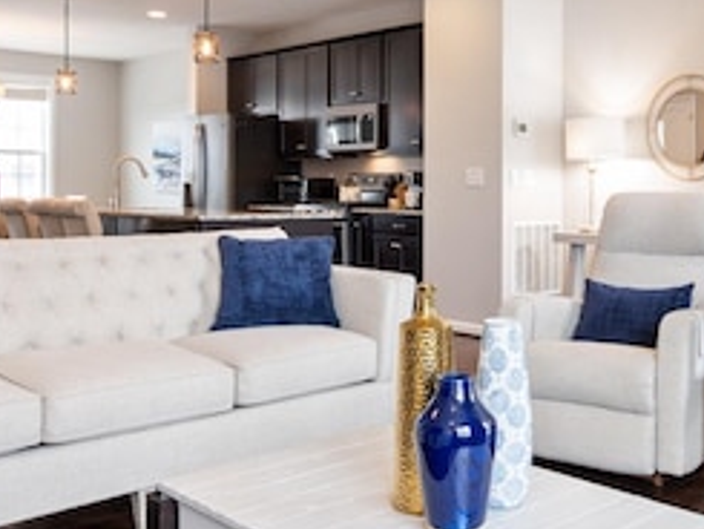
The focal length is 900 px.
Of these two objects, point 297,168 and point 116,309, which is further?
point 297,168

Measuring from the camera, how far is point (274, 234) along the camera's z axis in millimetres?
3958

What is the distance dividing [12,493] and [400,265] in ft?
15.1

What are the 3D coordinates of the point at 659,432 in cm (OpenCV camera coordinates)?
(106, 58, 301)

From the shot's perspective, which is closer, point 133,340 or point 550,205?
point 133,340

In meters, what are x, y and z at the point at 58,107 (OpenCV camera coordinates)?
(-3.41, -1.91, 11.43)

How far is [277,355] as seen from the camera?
126 inches

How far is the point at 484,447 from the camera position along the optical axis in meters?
1.62

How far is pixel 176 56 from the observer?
35.4 feet

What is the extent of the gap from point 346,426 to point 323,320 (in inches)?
18.0

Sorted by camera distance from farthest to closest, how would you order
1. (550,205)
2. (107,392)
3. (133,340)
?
1. (550,205)
2. (133,340)
3. (107,392)

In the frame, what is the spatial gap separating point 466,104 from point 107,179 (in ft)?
22.1

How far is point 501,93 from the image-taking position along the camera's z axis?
5.90 metres

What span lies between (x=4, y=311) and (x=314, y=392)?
3.46 feet

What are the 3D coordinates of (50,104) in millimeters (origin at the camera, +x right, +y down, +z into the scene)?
(-3500, -1940, 11404)

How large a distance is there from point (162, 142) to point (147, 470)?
24.4 ft

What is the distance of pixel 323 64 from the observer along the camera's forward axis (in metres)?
8.23

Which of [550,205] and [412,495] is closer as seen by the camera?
[412,495]

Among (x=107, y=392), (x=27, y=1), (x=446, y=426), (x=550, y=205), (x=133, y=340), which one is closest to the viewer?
(x=446, y=426)

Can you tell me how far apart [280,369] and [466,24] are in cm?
372

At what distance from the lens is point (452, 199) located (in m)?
6.36

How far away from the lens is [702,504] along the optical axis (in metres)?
2.92

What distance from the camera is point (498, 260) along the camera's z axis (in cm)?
599
